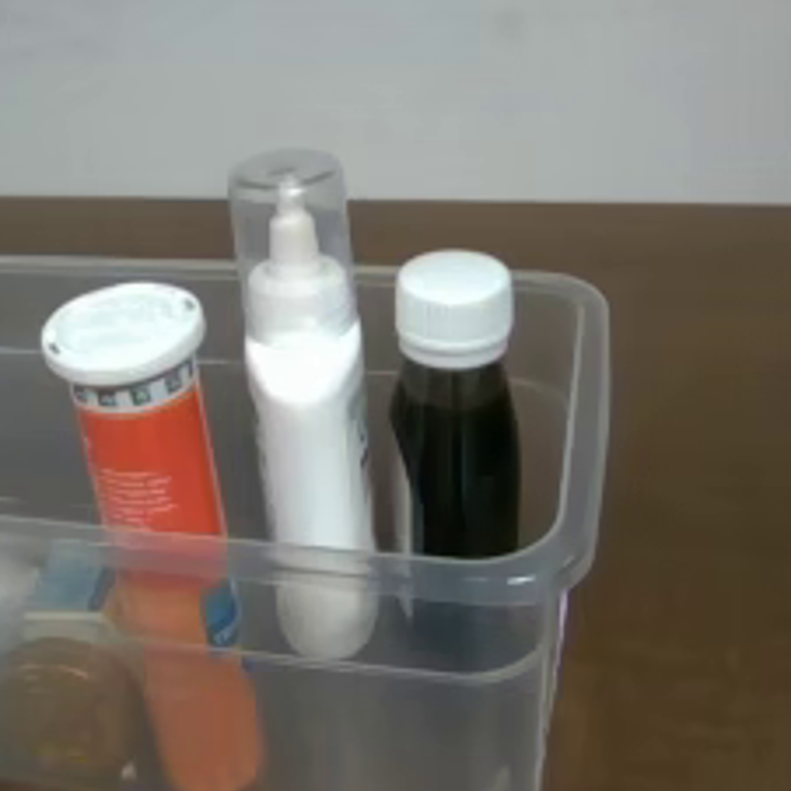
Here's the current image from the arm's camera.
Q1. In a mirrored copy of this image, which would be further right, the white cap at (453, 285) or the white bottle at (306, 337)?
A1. the white bottle

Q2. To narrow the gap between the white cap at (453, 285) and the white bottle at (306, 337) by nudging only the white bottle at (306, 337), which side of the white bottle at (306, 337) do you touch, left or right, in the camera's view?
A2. left

